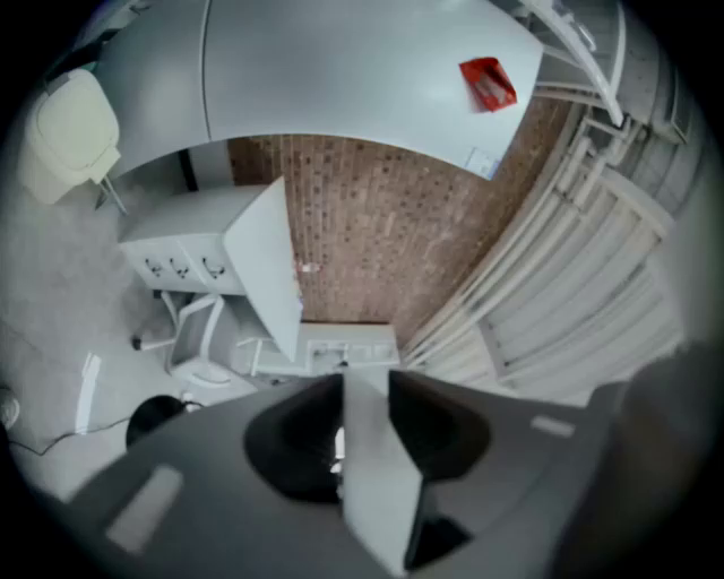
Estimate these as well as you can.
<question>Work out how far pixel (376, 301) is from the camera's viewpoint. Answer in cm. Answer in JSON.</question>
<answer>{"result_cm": 195.0}</answer>
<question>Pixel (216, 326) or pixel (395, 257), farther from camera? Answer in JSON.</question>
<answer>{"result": "pixel (395, 257)"}</answer>
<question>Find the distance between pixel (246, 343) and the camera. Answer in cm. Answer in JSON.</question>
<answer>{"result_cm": 112.7}</answer>
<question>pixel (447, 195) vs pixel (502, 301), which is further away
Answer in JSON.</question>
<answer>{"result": "pixel (502, 301)"}</answer>
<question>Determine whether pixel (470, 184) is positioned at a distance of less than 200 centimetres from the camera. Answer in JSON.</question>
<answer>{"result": true}</answer>
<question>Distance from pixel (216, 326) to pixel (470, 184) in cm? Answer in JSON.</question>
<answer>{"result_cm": 179.2}</answer>
